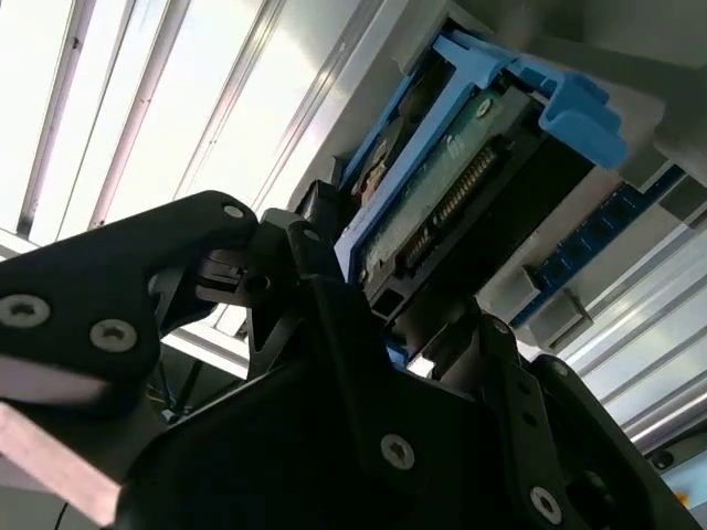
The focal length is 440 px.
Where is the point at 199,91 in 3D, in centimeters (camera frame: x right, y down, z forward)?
(-8.3, -9.4, 23.8)

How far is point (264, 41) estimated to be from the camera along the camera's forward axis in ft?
0.734

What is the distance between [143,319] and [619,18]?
0.248 m

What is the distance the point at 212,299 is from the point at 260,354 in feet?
0.055

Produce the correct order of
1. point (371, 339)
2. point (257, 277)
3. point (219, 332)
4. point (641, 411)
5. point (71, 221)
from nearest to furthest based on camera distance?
point (371, 339)
point (257, 277)
point (71, 221)
point (219, 332)
point (641, 411)

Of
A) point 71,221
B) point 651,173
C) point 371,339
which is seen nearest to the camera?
point 371,339

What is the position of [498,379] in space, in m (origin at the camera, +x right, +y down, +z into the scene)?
(0.031, 0.025, 0.093)

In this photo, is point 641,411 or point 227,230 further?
point 641,411

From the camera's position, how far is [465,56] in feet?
0.412

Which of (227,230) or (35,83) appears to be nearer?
(227,230)

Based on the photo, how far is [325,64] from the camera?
9.01 inches

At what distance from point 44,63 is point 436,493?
0.922 ft

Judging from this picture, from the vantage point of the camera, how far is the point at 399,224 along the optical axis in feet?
0.393

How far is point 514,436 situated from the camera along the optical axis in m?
0.077

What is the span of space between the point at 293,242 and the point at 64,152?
0.226m

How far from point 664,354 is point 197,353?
1.177ft

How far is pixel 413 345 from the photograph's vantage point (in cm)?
11.8

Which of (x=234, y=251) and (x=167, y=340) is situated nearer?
(x=234, y=251)

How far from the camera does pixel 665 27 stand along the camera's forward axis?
8.24 inches

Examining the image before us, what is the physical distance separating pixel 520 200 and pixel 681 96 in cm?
5.5

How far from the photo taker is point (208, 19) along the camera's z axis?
219 millimetres

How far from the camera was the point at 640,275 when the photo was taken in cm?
29.3

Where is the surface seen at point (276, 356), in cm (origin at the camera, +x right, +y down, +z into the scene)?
(-1.6, 2.0, 9.3)
